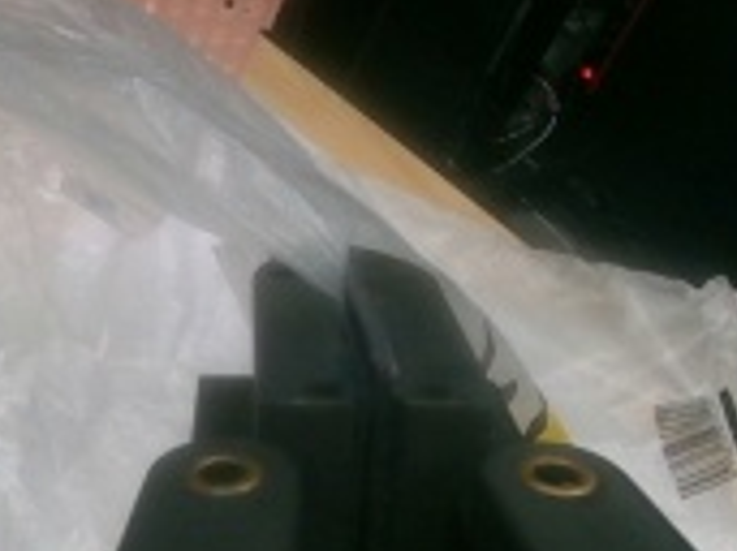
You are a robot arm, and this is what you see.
What's the distance to the spot at [265, 462] from the camera position?
(A) 1.5 inches (B) 2.1 inches (C) 2.9 inches (D) 4.1 inches
(C)
The spot at [338, 523] closer than 1 inch to the lens?
(A) Yes (B) No
(B)
Could you estimate how far the spot at [540, 484] is from the camera?
(A) 2.9 inches (B) 6.3 inches
(A)
How far is the spot at [260, 88] from me, looking through this camera?
(A) 22.3 inches (B) 10.4 inches (C) 4.8 inches (D) 47.8 inches
(A)
How far from the camera would you say the spot at [726, 66] is?
(A) 70.6 inches (B) 44.3 inches
(A)
